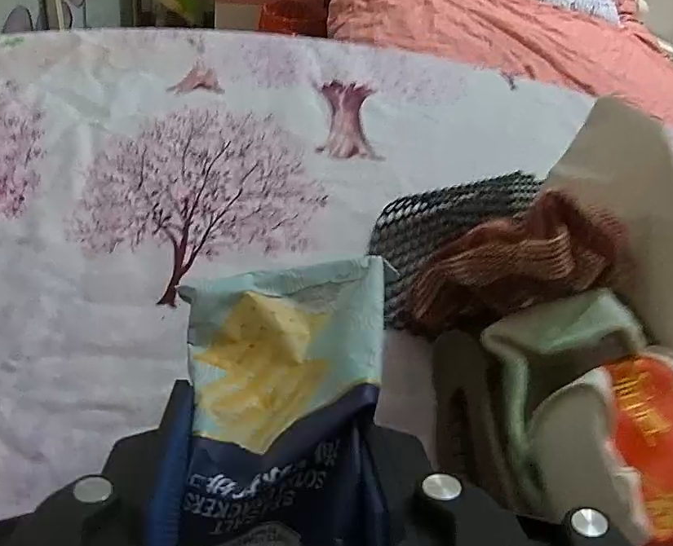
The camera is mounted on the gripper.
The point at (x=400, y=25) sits 1.19 metres from the camera.
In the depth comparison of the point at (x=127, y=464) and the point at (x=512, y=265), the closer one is the point at (x=127, y=464).
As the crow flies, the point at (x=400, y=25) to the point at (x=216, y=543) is 1.32 metres.
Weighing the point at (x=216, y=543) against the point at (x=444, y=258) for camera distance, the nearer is the point at (x=216, y=543).
